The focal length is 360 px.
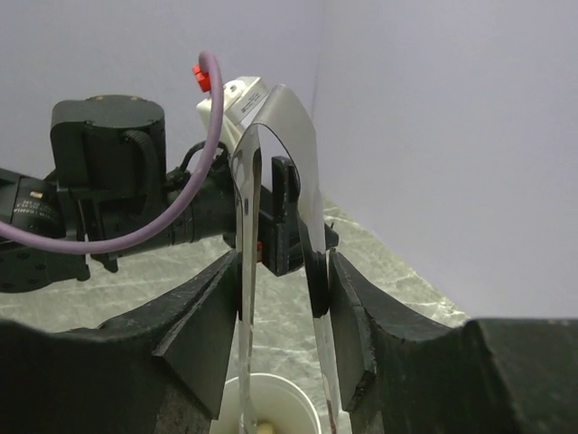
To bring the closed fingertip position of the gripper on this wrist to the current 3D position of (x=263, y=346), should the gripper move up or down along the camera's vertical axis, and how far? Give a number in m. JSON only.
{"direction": "down", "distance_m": 0.174}

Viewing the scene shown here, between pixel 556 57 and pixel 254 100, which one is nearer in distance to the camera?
pixel 254 100

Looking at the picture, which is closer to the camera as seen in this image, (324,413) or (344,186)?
(324,413)

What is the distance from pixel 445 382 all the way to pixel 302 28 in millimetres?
738

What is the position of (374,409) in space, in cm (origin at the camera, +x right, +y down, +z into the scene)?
(1.5, 3.8, 6.9)

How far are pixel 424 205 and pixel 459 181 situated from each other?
0.08 metres

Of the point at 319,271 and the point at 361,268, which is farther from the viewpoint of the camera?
the point at 361,268

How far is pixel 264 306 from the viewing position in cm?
57.5

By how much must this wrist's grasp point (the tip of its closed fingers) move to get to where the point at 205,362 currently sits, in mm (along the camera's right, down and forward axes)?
(-19, 21, -55)

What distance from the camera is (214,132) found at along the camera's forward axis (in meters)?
0.21

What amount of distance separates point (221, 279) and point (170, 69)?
55.8cm

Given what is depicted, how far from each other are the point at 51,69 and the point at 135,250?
37.6 centimetres

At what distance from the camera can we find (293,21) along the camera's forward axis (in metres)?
0.66

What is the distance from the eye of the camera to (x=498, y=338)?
3.3 cm

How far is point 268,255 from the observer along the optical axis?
30.7 centimetres

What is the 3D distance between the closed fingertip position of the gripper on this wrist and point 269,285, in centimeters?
47.4

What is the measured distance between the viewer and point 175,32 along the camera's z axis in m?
0.55

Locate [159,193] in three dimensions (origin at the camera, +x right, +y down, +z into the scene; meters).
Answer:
(-0.100, -0.016, 0.260)

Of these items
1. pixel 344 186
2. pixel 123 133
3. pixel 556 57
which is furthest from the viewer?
pixel 344 186

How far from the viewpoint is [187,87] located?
608mm

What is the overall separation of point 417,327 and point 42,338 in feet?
0.20

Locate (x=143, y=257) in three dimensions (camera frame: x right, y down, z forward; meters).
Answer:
(-0.273, 0.075, 0.633)

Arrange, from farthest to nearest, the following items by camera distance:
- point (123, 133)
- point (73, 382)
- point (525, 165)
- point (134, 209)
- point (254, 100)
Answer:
point (525, 165)
point (254, 100)
point (134, 209)
point (123, 133)
point (73, 382)

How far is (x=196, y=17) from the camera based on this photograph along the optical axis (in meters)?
0.56

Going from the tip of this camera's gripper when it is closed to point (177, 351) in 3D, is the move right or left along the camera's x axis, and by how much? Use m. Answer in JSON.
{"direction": "left", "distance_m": 0.019}

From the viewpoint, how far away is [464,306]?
1.993 feet

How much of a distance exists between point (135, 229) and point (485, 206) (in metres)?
0.49
